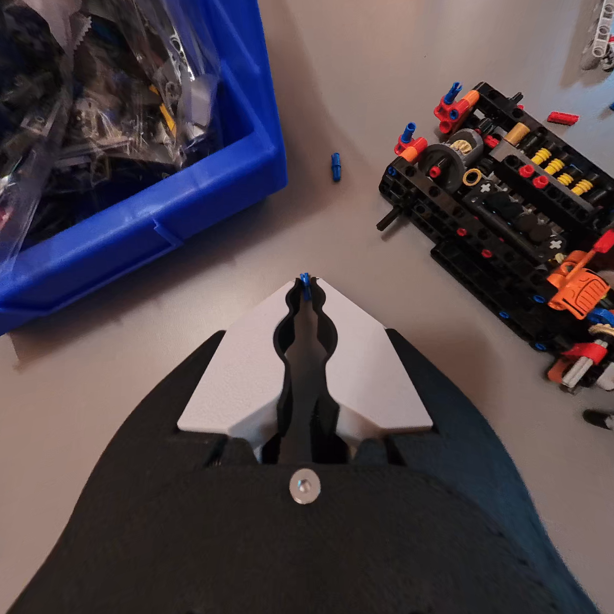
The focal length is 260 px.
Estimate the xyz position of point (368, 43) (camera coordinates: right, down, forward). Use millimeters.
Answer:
(41, -179, 175)

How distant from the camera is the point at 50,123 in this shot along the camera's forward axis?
4.42 inches

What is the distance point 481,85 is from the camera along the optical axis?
139 mm

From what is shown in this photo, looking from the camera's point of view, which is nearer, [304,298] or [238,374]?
[238,374]

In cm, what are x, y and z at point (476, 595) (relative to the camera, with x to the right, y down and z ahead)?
(2.5, 4.2, 3.7)

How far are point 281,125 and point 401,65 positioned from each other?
0.293 ft

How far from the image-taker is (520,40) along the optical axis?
0.556ft

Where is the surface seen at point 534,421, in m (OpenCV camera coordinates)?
(0.123, 0.062, 0.139)

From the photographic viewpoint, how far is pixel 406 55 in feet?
0.564

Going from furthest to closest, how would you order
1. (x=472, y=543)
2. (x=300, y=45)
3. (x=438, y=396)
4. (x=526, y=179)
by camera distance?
(x=300, y=45), (x=526, y=179), (x=438, y=396), (x=472, y=543)

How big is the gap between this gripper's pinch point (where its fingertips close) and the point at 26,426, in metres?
0.187

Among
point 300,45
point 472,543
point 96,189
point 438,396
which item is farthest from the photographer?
point 300,45

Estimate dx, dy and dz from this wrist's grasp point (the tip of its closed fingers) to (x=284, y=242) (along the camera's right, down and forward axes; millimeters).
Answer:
(-14, -25, 8)

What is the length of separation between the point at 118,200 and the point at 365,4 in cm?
21.3

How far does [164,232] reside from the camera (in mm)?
115

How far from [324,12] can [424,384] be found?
0.251 m

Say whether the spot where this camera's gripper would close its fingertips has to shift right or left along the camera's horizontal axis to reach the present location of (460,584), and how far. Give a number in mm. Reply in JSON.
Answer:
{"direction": "right", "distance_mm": 23}

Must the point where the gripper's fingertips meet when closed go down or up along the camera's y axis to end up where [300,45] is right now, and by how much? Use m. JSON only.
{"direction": "up", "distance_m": 0.164}

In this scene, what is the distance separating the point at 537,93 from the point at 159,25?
0.718 ft

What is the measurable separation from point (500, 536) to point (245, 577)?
0.042 metres

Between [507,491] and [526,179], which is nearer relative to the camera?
[507,491]

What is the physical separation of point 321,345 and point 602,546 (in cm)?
17.3

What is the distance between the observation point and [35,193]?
0.113 metres

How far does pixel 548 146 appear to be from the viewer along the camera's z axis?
0.125 metres

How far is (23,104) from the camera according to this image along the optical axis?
105 millimetres

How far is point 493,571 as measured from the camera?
0.129 feet

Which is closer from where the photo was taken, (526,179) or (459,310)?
(526,179)
